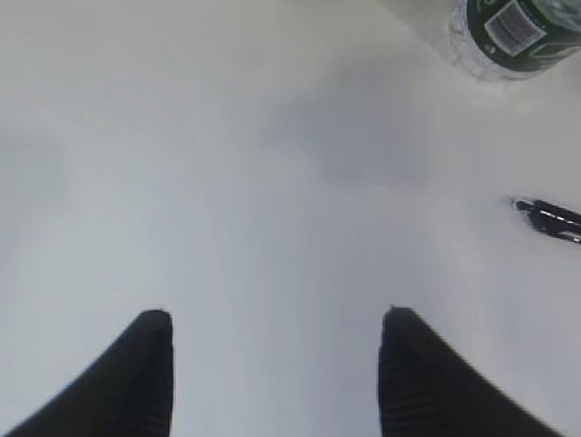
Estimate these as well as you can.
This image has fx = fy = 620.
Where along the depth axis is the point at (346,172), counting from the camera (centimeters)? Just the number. 33.1
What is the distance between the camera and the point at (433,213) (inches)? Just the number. 13.2
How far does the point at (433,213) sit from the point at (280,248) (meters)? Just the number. 0.084
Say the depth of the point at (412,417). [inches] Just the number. 3.9
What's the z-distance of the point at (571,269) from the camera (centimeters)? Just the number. 34.2
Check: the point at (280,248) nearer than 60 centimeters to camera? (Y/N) Y
